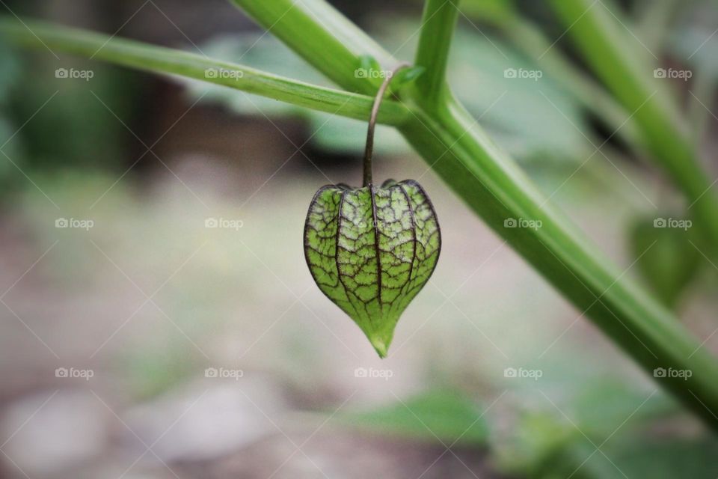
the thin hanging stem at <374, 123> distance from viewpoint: 15.1 centimeters
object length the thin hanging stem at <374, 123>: 2.0 centimeters
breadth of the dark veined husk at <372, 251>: 2.2 centimeters
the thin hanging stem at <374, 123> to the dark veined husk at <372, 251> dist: 2.2 centimeters
